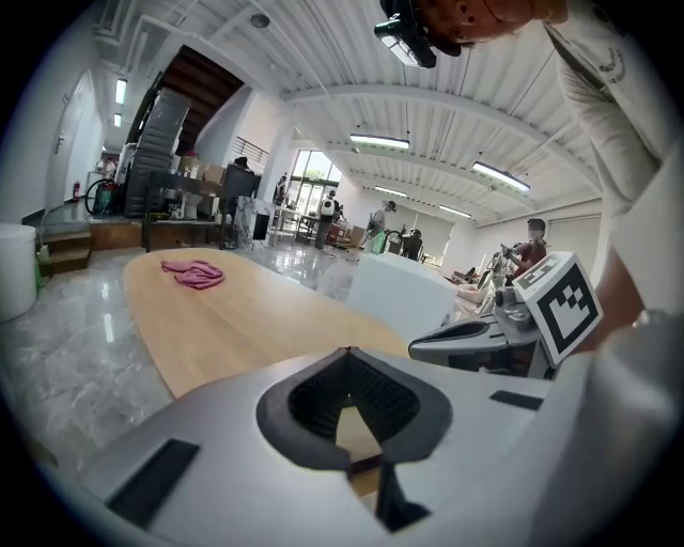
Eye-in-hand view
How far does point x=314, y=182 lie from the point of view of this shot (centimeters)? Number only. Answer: 462
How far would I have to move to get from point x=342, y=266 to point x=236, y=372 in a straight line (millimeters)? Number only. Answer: 2946
